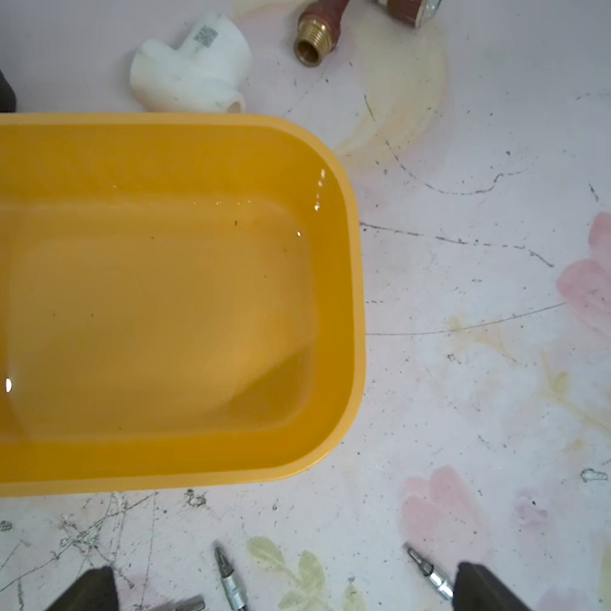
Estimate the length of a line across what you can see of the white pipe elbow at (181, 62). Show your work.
Real size ≈ 6.8 cm
Edges: (131, 61), (251, 64)
Size in pixels = √((251 − 131)² + (64 − 61)²) = 120 px
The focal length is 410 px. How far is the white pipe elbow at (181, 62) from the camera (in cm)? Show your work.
Distance from the camera = focal length × real size ÷ size in pixels = 410 × 6.8 ÷ 120 = 23.2 cm
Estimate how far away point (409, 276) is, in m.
0.27
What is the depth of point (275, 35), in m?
0.28
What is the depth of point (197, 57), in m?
0.23
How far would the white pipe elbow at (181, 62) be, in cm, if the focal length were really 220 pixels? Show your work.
Distance from the camera = focal length × real size ÷ size in pixels = 220 × 6.8 ÷ 120 = 12.5 cm
